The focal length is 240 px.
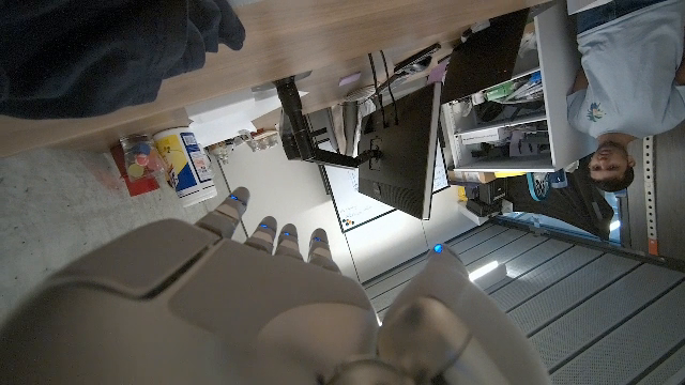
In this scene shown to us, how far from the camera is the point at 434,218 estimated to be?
260.7 centimetres

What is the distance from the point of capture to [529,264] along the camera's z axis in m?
1.99

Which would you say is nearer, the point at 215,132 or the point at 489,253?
the point at 215,132

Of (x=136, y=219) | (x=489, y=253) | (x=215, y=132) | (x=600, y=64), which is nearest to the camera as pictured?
(x=136, y=219)

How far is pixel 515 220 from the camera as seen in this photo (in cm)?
251.6

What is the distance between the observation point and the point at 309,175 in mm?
2214

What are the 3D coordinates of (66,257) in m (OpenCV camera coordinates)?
(-0.547, 0.110, 0.479)

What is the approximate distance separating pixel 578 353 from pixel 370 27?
6.172ft

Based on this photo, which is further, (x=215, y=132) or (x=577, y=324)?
(x=577, y=324)

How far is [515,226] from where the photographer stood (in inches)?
99.14

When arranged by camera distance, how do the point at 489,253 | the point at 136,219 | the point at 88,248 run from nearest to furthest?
the point at 88,248, the point at 136,219, the point at 489,253

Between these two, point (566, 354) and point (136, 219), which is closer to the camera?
point (136, 219)

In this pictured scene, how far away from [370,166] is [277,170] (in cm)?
131.3

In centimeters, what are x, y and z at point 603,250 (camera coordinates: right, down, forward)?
(207.0, 38.0, 185.2)

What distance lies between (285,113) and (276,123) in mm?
728

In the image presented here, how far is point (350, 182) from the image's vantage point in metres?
2.09

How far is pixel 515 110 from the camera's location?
1.84m

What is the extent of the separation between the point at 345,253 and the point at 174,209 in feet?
5.48

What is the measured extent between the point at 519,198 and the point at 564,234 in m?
0.46

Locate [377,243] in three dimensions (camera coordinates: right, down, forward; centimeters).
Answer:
(41.2, 43.8, 248.2)

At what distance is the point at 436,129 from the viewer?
673 millimetres

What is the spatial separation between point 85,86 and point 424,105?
2.329 feet

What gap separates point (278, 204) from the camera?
220.1 cm
